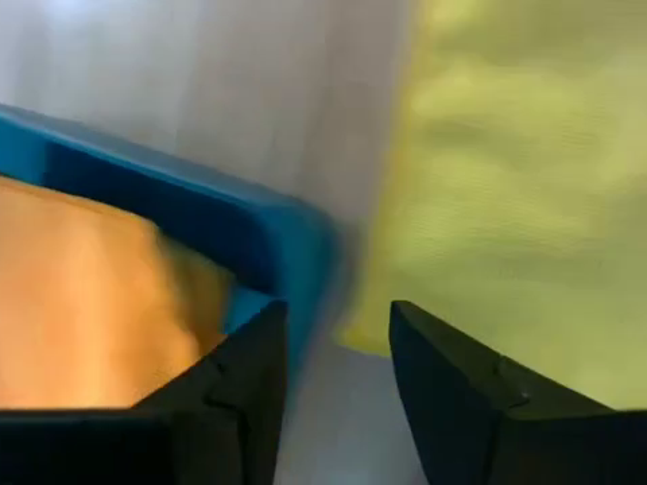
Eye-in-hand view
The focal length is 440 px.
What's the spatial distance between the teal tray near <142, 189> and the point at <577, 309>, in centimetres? 17.1 cm
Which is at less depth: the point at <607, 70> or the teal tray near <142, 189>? The point at <607, 70>
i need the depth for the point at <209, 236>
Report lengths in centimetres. 18.0 cm
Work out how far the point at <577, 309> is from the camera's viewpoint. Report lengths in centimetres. 14.7 cm
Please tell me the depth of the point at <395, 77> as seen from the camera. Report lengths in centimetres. 15.7 cm
